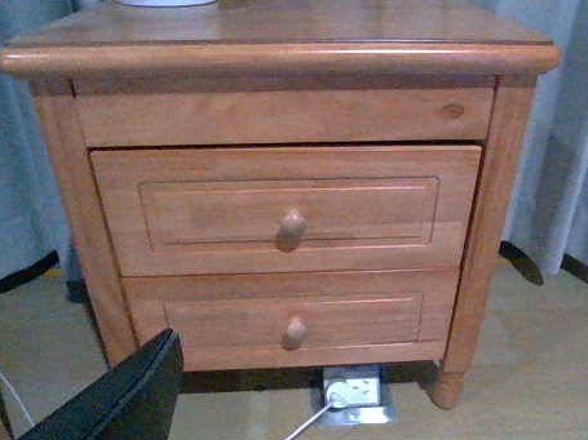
* **the wooden nightstand at 282,57-pixel 420,177 closer to camera:** wooden nightstand at 282,57
* **less depth (pixel 449,302 vs pixel 365,129):** pixel 365,129
* **pixel 26,190 distance from lens (millimeters):** 904
* **pixel 102,149 depth estimate (millimeters):** 471
* **nearer the camera, pixel 1,218 or pixel 141,226:** pixel 141,226
* **straight-line distance pixel 26,190 to the wooden nightstand at 282,57 (millimeters):** 659
